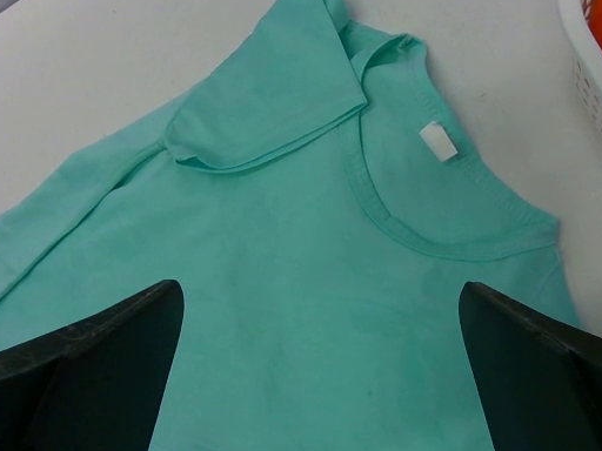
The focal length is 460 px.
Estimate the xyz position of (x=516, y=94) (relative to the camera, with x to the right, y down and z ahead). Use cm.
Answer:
(14.6, -8.9, 30.5)

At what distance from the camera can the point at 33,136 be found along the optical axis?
0.466 m

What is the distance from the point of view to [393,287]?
30.8cm

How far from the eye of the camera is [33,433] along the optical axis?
77 millimetres

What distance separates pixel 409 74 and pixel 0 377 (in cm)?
30.5

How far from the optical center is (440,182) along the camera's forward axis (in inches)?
12.23

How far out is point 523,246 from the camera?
0.282 meters

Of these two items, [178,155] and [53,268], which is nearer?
[178,155]

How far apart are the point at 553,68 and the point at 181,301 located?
0.934 feet

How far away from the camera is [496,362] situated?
11.3 centimetres

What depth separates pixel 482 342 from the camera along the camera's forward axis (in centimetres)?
12.3

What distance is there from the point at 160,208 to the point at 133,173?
4.5cm

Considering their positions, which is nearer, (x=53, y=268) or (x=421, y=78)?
(x=421, y=78)

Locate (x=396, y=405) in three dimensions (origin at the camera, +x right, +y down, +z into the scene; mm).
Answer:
(62, 116, 295)

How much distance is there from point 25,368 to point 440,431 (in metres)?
0.265

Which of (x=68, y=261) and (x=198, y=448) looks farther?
(x=68, y=261)

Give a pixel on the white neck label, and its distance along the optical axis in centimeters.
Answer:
(437, 141), 30.4 centimeters

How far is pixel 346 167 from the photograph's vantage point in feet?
1.104
